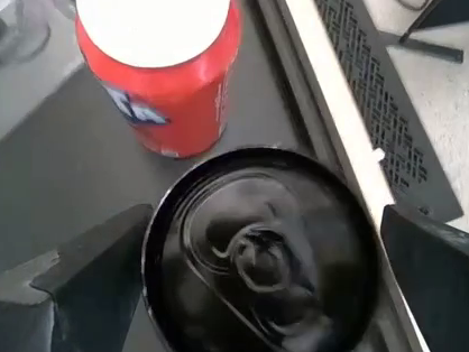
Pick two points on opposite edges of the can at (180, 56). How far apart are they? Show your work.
Real span ≈ 5.6 cm
Opposite edges: (84, 56), (235, 56)
Span in pixels = 235 - 84 = 151 px
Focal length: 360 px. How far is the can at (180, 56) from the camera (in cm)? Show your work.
Depth = focal length × real span / span in pixels = 360 × 5.6 / 151 = 13.4 cm
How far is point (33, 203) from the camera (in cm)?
23.1
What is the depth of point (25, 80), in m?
0.248
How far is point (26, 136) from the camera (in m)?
0.240
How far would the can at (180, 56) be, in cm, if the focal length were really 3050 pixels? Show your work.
Depth = focal length × real span / span in pixels = 3050 × 5.6 / 151 = 113.1 cm
